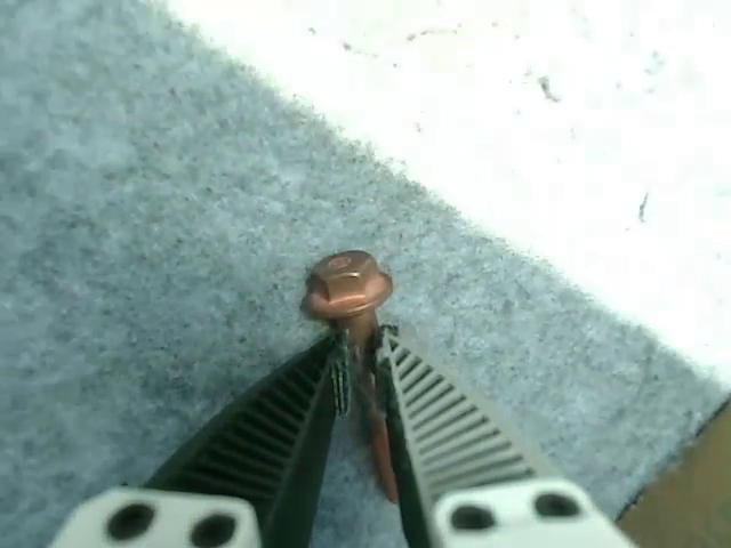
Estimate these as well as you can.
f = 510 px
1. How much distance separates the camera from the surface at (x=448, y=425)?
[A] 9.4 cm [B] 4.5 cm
A
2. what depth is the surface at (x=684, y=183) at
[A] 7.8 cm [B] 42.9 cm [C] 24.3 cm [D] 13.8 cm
D
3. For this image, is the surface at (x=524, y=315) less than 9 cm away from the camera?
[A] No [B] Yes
A
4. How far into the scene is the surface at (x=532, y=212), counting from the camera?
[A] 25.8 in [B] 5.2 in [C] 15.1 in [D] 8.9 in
B
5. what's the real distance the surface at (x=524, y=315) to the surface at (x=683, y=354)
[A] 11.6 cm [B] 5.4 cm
B
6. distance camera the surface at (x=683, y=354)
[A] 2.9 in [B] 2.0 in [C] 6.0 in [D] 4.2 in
C
